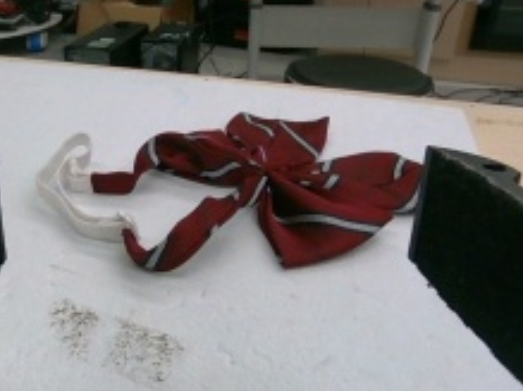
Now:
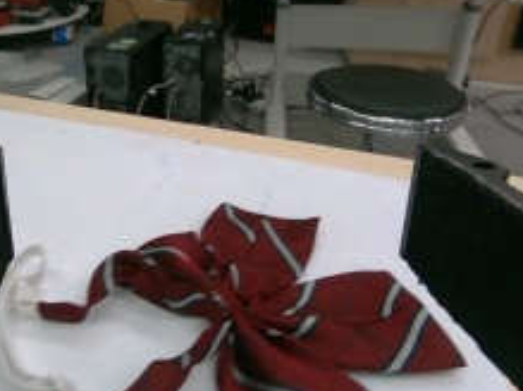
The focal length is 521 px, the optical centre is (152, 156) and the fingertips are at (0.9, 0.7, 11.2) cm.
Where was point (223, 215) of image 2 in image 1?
[242, 119]
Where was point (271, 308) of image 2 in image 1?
[298, 173]
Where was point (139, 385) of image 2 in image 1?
[199, 210]
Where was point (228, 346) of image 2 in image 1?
[267, 195]
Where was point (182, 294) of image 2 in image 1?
[221, 163]
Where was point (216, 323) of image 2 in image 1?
[255, 177]
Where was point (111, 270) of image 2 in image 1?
[153, 148]
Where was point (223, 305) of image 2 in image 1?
[259, 167]
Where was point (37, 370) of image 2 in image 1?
[103, 214]
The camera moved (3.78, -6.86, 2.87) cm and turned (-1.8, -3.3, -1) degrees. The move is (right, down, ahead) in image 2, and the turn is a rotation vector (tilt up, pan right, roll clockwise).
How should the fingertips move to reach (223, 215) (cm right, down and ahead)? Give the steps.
Match in image 1: (242, 119)
Lens distortion: small
Corrected for the turn = (242, 119) rotated by (1.8, 3.3, 1) degrees = (274, 104)
Disparity in y = 104 - 215 = -111 px
Pixels from centre = 104 - 156 = -52 px
Depth = (focal length × move down - pixels from centre × move ahead) / disparity = (521 × (-6.86) - (-52) × 2.87) / (-111) = (-3574.06 - (-149.24)) / (-111) = -3424.82 / (-111) = 30.9 cm
Right of the camera = (x - centre x) × depth / focal length = (223 - 152) × 30.9 / 521 = 4.2 cm
Down from the camera = (y - centre y) × depth / focal length = (215 - 156) × 30.9 / 521 = 3.5 cm
From the fingertips = (right, down, depth) - fingertips = (4.2, 3.5, 30.9) - (0.9, 0.7, 11.2) = (3.3, 2.8, 19.7) cm
Is that point where the fingertips would close? no
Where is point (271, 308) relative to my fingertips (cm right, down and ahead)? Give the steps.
Match in image 1: (298, 173)
Lens distortion: small
Corrected for the turn = (298, 173) rotated by (1.8, 3.3, 1) degrees = (331, 160)
Disparity in y = 160 - 308 = -148 px
Pixels from centre = 160 - 156 = 4 px
Depth = (focal length × move down - pixels from centre × move ahead) / disparity = (521 × (-6.86) - 4 × 2.87) / (-148) = (-3574.06 - 11.48) / (-148) = -3585.54 / (-148) = 24.2 cm
Right of the camera = (x - centre x) × depth / focal length = (271 - 152) × 24.2 / 521 = 5.5 cm
Down from the camera = (y - centre y) × depth / focal length = (308 - 156) × 24.2 / 521 = 7.1 cm
From the fingertips = (right, down, depth) - fingertips = (5.5, 7.1, 24.2) - (0.9, 0.7, 11.2) = (4.6, 6.4, 13.0) cm
Is that point where the fingertips would close? no
